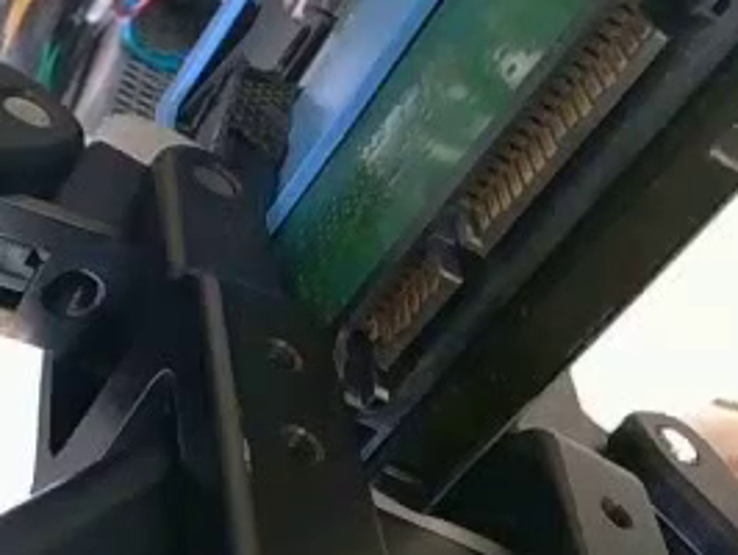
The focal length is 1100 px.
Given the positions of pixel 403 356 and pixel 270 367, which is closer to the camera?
pixel 270 367

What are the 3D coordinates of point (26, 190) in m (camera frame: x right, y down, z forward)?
(-0.032, -0.008, 0.100)

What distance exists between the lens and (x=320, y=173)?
124 mm

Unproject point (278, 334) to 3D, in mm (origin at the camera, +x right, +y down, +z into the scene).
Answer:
(-8, 5, 92)

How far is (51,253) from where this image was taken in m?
0.102

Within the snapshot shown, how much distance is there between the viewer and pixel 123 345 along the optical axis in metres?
0.108

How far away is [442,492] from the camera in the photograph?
0.367 ft

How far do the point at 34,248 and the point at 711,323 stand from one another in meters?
0.496

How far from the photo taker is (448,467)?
0.110 metres

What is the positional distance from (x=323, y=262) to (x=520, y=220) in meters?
0.025

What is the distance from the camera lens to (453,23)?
0.113 m

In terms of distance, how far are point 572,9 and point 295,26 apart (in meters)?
0.061

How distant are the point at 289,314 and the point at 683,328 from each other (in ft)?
1.601

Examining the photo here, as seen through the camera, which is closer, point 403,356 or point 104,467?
point 104,467

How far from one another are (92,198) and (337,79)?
36 millimetres

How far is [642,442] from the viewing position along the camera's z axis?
0.119m

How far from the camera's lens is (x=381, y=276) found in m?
0.107

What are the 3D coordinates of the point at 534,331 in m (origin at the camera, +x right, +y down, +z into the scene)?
(0.015, 0.005, 0.103)

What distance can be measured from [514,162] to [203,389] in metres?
0.036

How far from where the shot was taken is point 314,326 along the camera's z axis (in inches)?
3.78

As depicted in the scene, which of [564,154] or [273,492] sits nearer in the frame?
[273,492]
